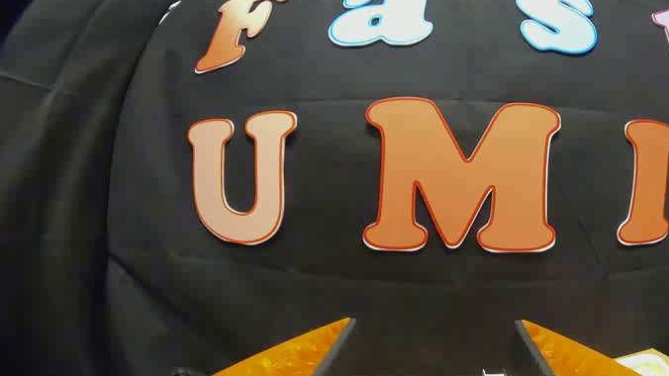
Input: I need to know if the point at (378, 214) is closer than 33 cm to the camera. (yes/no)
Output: no
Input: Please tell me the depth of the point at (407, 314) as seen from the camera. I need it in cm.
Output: about 61.2 cm
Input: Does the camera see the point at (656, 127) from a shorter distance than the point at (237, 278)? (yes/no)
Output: yes
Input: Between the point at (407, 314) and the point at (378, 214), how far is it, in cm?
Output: about 25.5 cm
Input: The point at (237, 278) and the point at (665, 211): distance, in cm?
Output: about 100.3 cm
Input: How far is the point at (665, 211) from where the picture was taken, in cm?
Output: about 38.3 cm
